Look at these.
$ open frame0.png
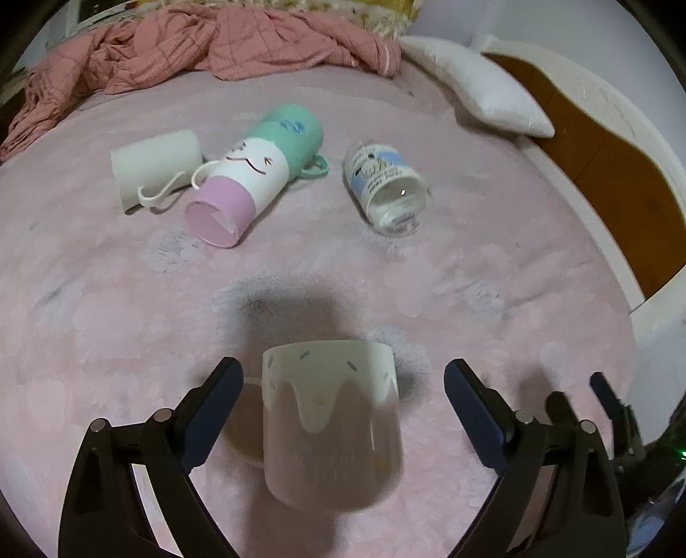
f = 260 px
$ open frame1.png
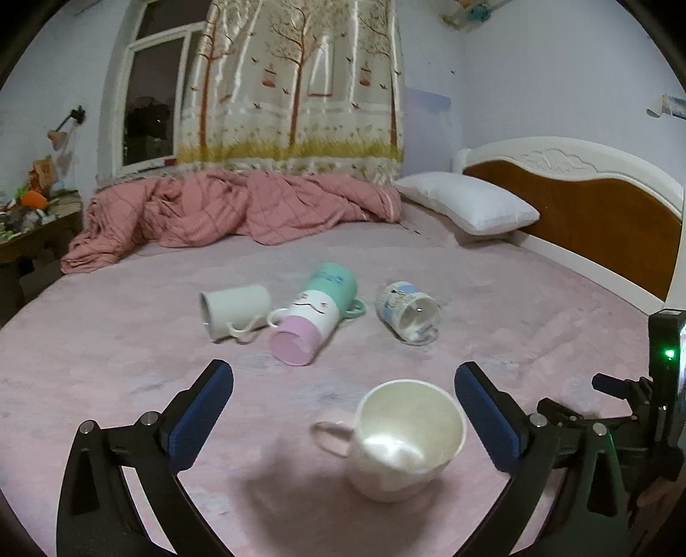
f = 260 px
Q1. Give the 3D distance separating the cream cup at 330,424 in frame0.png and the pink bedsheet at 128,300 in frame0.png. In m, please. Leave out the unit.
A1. 0.214

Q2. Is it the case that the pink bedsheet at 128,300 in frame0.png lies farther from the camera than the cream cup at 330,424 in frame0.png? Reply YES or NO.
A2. YES

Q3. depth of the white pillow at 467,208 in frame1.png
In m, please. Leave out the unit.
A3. 0.851

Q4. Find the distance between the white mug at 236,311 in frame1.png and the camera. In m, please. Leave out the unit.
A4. 0.390

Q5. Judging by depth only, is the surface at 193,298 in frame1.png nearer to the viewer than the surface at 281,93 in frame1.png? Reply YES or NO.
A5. YES

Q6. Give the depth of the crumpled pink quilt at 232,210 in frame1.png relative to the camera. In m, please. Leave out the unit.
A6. 0.955

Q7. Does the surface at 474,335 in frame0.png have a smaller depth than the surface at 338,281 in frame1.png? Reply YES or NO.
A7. YES

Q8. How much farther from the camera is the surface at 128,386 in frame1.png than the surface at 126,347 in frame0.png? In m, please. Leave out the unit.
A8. 0.100

